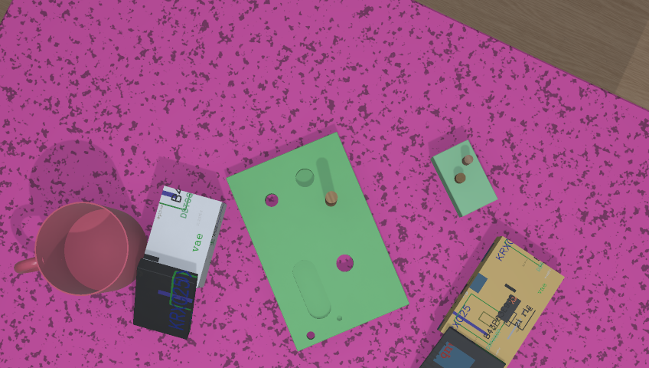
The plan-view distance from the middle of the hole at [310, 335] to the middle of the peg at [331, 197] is 133 mm.
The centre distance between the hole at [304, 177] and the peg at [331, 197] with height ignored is 34 mm.
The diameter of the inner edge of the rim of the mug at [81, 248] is 81 mm.
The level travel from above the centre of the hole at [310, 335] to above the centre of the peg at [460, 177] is 210 mm.
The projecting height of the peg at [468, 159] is 18 mm.
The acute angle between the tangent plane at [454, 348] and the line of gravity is 66°.
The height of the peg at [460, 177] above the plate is 12 mm.
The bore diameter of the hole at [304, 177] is 18 mm.
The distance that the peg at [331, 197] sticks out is 59 mm.
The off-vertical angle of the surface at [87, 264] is 90°.
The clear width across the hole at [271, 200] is 13 mm.
